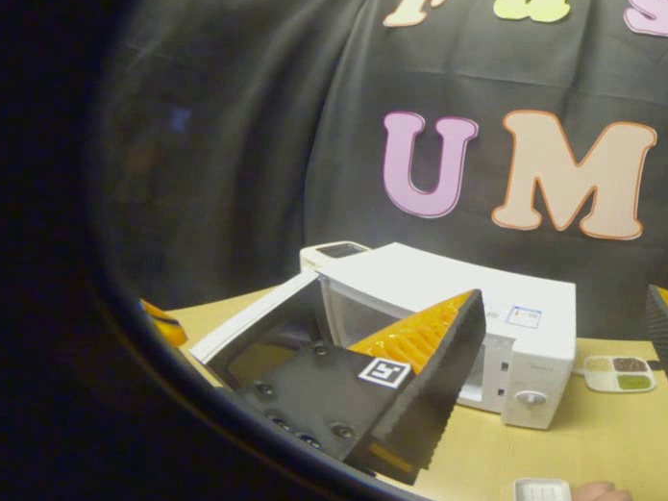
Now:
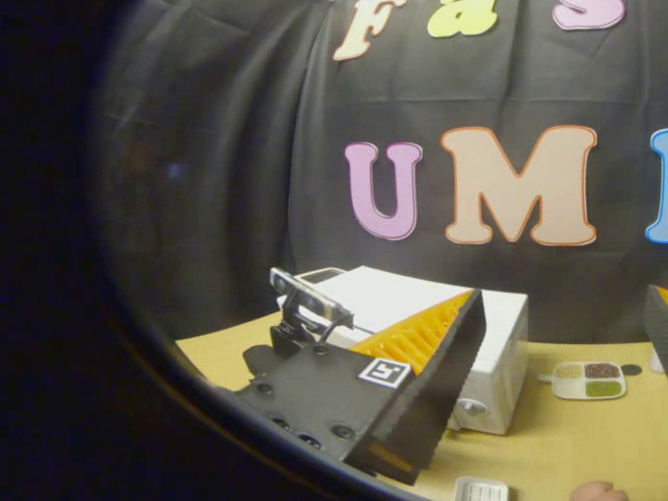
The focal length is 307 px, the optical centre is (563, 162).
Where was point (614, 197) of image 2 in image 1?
[663, 197]
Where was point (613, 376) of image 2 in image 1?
[641, 370]
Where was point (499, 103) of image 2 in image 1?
[565, 92]
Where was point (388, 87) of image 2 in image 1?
[446, 60]
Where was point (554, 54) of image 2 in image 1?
[621, 53]
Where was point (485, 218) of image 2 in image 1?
[537, 204]
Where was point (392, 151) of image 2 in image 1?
[443, 125]
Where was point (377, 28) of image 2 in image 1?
[436, 0]
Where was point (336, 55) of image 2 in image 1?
[387, 21]
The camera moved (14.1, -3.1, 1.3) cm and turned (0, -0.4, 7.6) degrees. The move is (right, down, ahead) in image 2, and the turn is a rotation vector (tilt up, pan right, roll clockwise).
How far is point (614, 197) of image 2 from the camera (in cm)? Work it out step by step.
Match in image 1: (663, 197)
Lens distortion: too large to triangulate
Depth ≈ 69.1 cm
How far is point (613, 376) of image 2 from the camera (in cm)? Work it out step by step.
Match in image 1: (641, 370)
Lens distortion: too large to triangulate
Depth ≈ 52.0 cm
